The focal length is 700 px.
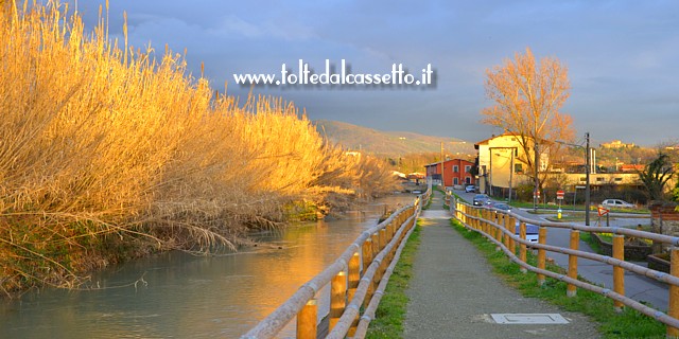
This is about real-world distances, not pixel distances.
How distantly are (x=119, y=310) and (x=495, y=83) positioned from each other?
5102cm

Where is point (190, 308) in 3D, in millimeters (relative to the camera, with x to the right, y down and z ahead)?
(-3251, 3043, 15352)

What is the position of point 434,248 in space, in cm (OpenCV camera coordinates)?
(293, 244, 2175)

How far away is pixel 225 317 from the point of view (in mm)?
14266

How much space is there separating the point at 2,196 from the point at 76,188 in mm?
2993

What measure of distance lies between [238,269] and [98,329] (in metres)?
8.10

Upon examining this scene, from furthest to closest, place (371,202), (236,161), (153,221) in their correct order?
(371,202)
(236,161)
(153,221)

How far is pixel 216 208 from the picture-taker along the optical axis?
66.9 feet

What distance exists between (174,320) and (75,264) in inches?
250

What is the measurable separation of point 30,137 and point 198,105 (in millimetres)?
9417

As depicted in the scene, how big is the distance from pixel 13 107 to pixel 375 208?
170ft

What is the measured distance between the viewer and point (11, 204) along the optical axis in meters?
14.1

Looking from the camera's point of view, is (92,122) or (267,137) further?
(267,137)

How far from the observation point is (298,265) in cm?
2217

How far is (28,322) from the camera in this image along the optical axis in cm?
1391

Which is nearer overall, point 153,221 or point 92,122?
point 92,122

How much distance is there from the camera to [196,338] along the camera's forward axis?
12508 mm

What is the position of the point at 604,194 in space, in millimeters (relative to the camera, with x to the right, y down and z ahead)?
(26537, 2500, 70562)

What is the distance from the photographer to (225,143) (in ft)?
82.7

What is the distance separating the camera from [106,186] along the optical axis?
17.5m

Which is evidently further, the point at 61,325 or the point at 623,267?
the point at 61,325

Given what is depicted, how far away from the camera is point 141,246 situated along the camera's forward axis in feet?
74.3

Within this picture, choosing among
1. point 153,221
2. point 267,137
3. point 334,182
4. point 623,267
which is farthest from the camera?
point 334,182
